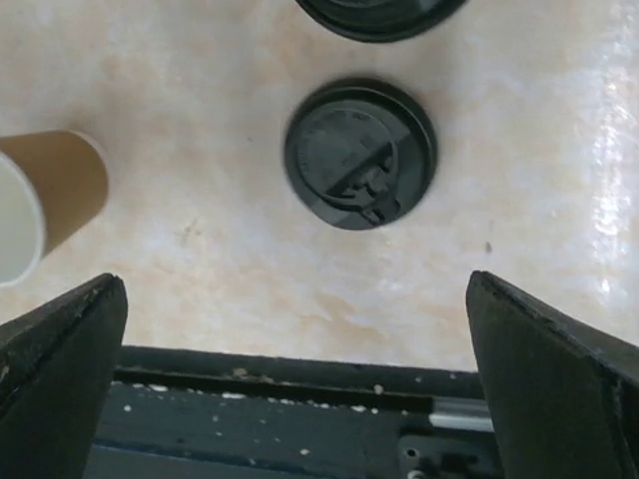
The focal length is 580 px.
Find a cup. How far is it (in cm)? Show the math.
Pixel: (9, 188)
Edge pixels: (7, 136), (21, 279)
Apparent size = sqrt((21 - 7)^2 + (279 - 136)^2) = 144 px
Actual size ≈ 8.2 cm
Distance = focal length * actual size / apparent size = 580 * 8.2 / 144 = 33.0 cm
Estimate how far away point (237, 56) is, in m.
0.35
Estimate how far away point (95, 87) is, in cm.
38.1
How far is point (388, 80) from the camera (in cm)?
32.7
